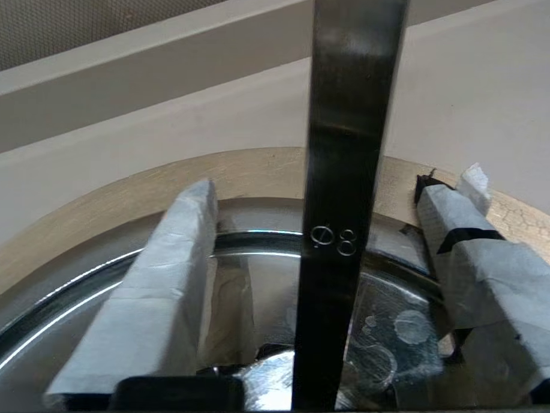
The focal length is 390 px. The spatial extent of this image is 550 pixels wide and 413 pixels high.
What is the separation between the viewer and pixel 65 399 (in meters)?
0.05

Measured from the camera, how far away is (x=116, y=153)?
0.17 m

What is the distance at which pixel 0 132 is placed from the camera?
177 mm

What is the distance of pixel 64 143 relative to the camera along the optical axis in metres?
0.18

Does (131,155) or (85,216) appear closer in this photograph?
(85,216)

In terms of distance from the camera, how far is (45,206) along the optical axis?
6.62 inches

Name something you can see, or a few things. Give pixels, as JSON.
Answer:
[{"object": "shiny lid", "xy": [408, 325]}, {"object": "flat ladle rod", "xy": [351, 108]}]

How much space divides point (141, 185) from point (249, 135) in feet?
0.21

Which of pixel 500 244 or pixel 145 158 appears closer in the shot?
pixel 500 244

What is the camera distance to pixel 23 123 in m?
0.18

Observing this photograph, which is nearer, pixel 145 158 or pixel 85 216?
pixel 85 216

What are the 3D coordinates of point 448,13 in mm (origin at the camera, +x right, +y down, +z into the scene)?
(83, -92, 181)

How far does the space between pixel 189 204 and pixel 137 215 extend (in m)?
0.03

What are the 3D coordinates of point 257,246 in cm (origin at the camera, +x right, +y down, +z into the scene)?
(-0.5, 1.0, 10.1)

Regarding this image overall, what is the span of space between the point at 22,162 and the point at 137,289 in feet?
0.49

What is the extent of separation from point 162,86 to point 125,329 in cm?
14.0

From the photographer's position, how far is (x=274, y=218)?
10.8 cm

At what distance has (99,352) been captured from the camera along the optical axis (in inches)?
2.25
